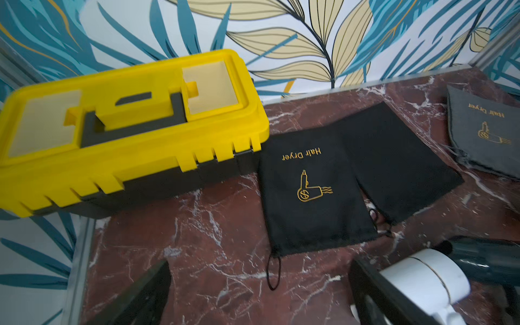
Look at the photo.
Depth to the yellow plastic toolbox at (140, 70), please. 28.2 cm
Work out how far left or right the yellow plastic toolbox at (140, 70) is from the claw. left by 18.4 cm
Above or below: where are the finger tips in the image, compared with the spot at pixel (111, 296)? above
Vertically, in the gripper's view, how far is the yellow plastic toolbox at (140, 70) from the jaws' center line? up by 7.9 cm
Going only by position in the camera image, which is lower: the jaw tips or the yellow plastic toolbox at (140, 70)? the jaw tips
